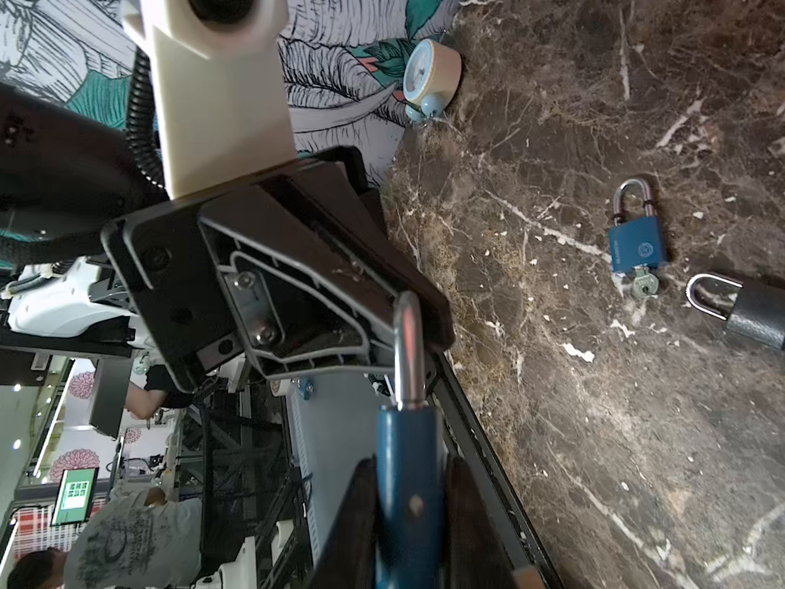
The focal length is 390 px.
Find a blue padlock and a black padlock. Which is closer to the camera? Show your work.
Blue padlock: at (637, 244), depth ~ 29.6 cm
Black padlock: at (760, 319), depth ~ 22.9 cm
Compare the depths: 22.9 < 29.6
Closer to the camera: black padlock
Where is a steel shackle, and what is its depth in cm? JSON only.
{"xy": [706, 275], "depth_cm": 26.1}
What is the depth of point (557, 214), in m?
0.38
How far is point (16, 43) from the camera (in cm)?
49.1
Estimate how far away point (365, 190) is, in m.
0.18
